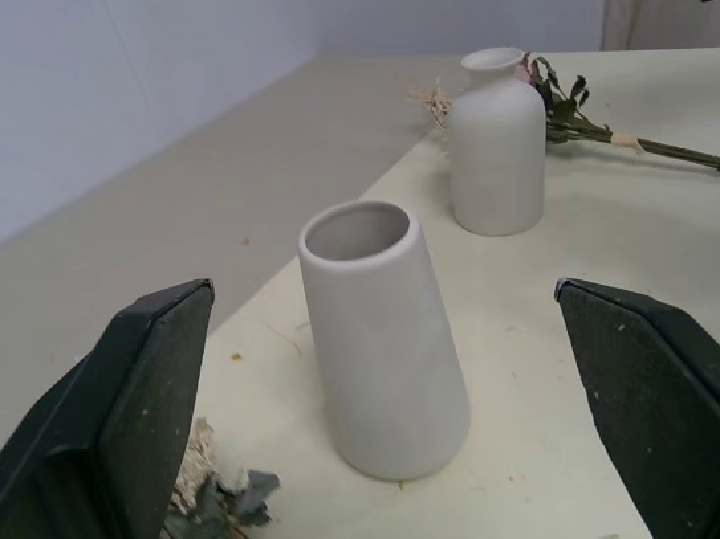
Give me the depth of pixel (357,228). About 25.1 cm.
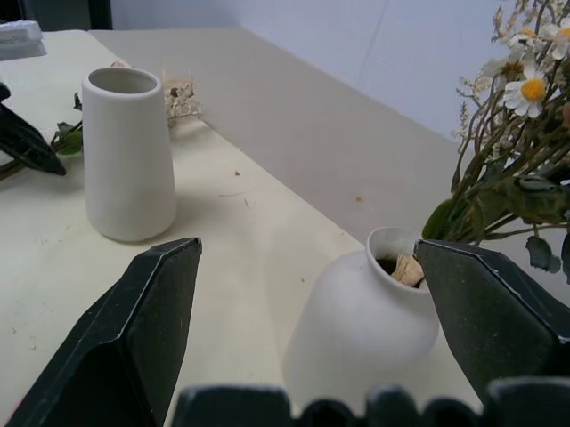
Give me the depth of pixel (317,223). About 41.2 cm.
